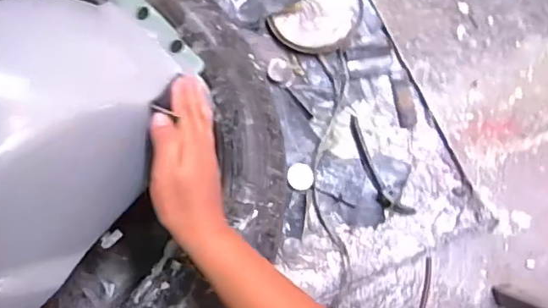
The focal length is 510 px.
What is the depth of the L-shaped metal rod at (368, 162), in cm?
78.5
